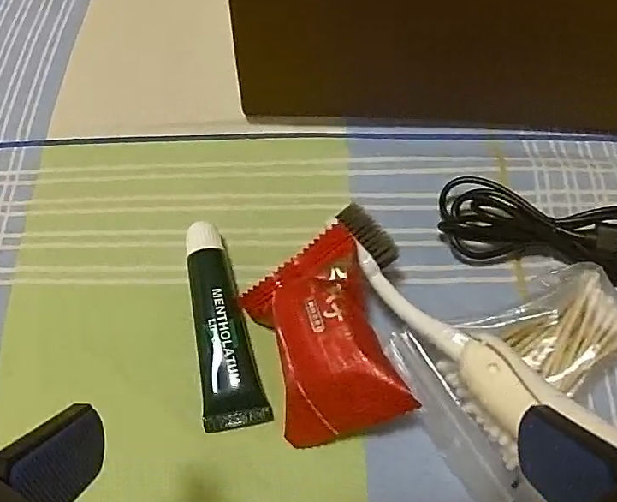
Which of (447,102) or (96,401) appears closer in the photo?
(96,401)

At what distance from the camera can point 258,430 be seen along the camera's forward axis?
23.4 cm

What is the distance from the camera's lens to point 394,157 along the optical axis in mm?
293

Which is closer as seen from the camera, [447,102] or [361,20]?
[361,20]

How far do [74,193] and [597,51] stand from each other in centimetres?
24.5

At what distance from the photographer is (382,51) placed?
257mm

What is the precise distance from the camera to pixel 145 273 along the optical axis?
0.265m

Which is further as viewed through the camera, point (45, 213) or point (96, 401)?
point (45, 213)

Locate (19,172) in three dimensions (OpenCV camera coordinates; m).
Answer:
(-0.142, -0.039, 0.289)

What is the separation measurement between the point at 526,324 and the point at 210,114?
0.177 meters

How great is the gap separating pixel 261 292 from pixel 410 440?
0.081 meters

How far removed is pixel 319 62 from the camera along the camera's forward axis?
26.5 centimetres

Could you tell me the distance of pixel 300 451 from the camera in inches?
9.06

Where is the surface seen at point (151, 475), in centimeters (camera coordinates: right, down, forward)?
(-6.0, 8.4, 22.5)

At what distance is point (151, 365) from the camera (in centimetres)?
24.6

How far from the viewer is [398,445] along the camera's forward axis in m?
0.231

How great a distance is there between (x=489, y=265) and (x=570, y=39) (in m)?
0.104

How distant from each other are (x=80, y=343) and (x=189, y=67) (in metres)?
0.154

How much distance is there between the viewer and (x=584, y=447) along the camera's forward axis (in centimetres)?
10.4

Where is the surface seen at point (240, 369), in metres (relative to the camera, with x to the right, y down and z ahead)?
(-0.025, 0.044, 0.235)

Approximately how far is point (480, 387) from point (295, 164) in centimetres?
13.5
